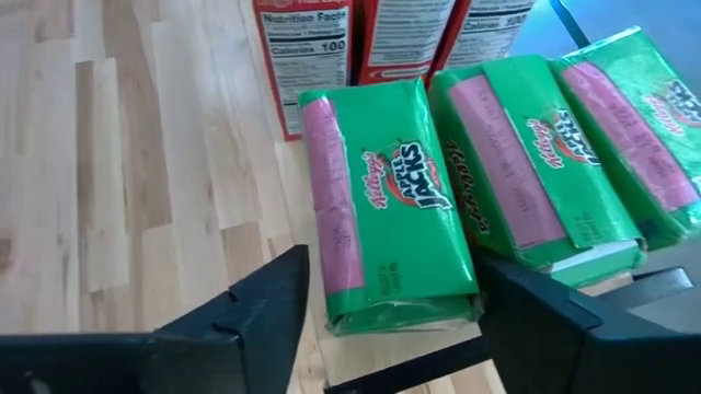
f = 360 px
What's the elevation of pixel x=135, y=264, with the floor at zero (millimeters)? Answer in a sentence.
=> It's 0 millimetres up.
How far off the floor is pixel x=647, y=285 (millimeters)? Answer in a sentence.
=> Its height is 178 millimetres.
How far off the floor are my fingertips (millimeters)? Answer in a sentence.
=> The tips are 248 millimetres up.
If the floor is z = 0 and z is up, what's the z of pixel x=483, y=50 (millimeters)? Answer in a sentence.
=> It's 213 millimetres up.
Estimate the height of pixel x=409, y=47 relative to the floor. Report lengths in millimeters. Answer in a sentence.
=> Its height is 220 millimetres.
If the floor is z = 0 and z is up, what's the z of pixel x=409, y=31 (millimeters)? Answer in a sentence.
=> It's 231 millimetres up.
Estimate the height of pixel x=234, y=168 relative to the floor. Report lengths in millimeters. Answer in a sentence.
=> It's 0 millimetres up.
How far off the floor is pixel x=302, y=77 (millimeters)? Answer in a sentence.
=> Its height is 209 millimetres.
